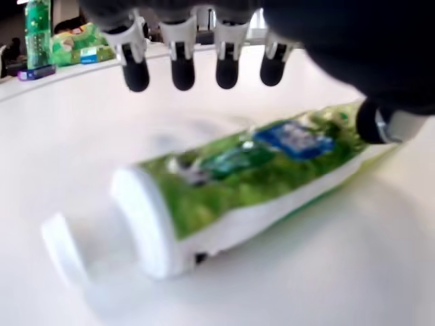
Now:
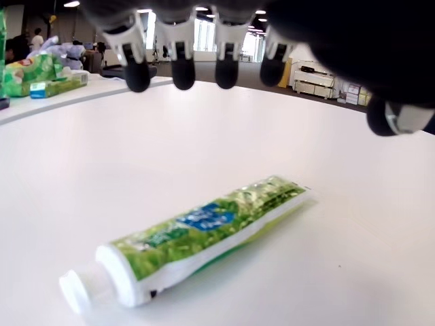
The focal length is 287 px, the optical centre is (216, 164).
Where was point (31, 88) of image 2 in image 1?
[81, 54]
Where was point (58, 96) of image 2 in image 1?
[111, 60]
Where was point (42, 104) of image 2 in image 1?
[94, 66]
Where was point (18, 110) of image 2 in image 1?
[65, 73]
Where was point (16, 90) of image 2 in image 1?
[65, 58]
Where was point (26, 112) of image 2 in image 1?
[73, 74]
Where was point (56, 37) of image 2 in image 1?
hidden
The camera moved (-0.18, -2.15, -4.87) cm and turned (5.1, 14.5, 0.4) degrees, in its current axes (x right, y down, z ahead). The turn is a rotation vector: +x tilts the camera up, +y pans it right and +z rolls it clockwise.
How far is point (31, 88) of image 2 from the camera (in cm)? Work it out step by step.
Match in image 1: (81, 54)
Lens distortion: too large to triangulate
Depth by eye: about 47.0 cm
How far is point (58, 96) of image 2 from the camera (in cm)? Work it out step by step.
Match in image 1: (111, 60)
Lens distortion: too large to triangulate
Depth by eye: about 50.0 cm
